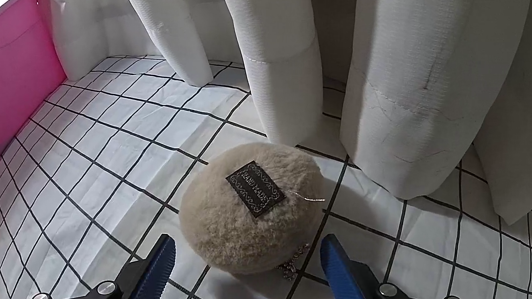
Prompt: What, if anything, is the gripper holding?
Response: The gripper does not appear to be holding anything.

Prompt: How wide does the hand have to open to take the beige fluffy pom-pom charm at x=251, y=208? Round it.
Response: 7 centimetres.

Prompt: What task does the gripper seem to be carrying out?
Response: Reaching to pick up a fluffy item

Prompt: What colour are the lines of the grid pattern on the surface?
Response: Black

